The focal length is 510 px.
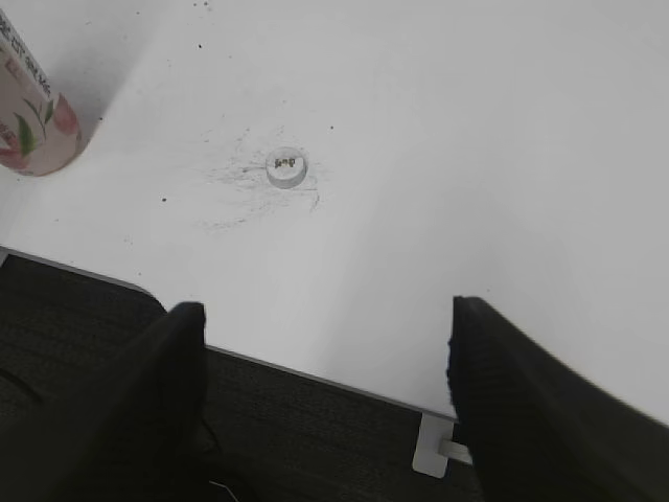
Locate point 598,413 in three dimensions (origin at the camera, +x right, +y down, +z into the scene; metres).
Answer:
(0.037, 0.026, 0.074)

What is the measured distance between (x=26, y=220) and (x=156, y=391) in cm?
34.1

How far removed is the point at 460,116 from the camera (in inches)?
16.35

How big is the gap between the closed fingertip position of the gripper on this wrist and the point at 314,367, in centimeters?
21.7

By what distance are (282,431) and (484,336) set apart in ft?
3.391

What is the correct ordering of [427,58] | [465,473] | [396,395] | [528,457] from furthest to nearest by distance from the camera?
1. [465,473]
2. [427,58]
3. [396,395]
4. [528,457]

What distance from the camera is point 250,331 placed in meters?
0.338

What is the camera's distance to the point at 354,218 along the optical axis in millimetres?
375

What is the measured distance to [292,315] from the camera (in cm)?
34.3

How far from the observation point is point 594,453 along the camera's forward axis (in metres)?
0.063

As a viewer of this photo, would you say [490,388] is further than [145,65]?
No

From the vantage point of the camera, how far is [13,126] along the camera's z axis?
0.334 meters

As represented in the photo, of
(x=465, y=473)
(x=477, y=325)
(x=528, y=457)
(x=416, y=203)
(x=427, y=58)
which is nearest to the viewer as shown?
(x=528, y=457)

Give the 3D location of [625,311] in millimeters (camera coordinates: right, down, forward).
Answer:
(195, 53, 349)

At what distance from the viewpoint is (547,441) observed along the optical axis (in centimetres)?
7.3

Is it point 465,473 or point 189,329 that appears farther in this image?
point 465,473

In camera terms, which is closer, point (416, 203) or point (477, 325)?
point (477, 325)

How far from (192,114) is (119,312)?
2.881ft

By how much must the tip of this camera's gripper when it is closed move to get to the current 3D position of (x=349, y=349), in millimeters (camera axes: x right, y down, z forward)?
(9, 51, 213)

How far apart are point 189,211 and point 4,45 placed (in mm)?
149

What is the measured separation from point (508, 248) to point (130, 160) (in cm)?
28.8

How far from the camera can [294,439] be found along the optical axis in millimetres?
1041

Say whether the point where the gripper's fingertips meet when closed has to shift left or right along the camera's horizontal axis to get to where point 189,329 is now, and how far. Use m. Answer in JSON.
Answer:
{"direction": "left", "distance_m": 0.028}

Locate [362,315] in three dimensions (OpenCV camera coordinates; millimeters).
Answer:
(17, 56, 344)

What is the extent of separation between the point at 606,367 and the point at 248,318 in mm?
235

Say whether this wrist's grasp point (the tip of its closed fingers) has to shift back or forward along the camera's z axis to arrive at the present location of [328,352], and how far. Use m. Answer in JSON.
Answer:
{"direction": "forward", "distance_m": 0.212}

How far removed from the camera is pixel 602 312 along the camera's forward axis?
13.71 inches
